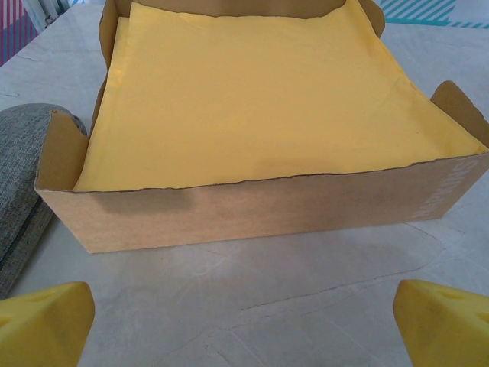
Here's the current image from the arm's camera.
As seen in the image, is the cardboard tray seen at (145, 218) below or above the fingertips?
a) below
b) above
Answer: b
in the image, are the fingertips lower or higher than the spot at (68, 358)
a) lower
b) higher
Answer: b
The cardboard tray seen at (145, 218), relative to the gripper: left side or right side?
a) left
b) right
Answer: a
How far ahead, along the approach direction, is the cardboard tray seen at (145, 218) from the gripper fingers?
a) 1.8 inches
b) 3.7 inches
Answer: a
